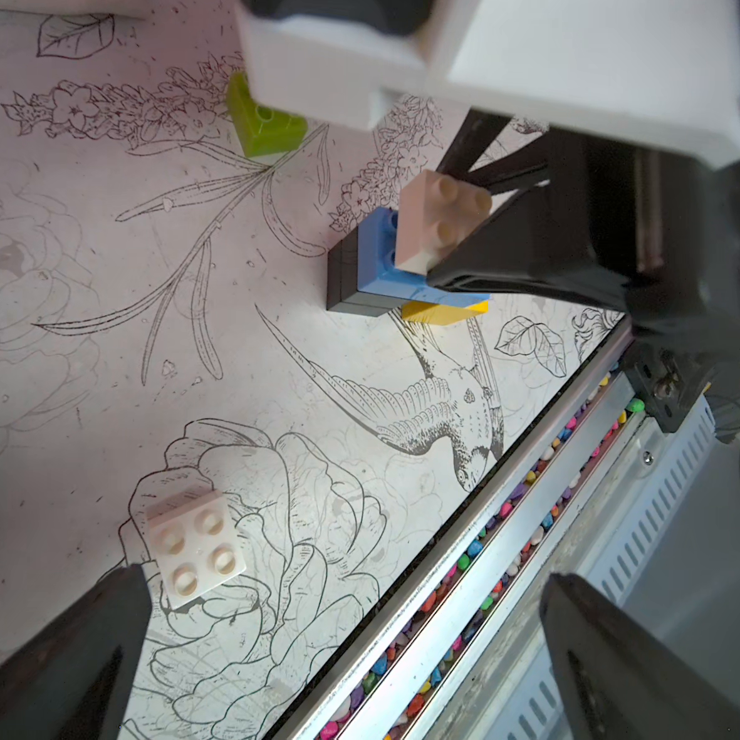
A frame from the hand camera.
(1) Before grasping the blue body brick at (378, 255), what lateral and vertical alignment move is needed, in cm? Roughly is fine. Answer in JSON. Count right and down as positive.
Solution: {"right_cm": 1, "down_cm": -4}
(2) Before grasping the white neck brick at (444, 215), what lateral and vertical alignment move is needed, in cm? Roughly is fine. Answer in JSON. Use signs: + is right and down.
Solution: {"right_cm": 4, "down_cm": -6}
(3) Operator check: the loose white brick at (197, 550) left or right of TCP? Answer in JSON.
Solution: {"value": "left"}
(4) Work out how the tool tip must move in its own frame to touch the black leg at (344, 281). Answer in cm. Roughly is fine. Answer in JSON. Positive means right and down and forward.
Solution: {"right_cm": 0, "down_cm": -2, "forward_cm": 14}
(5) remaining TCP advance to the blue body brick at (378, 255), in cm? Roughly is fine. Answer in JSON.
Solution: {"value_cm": 12}
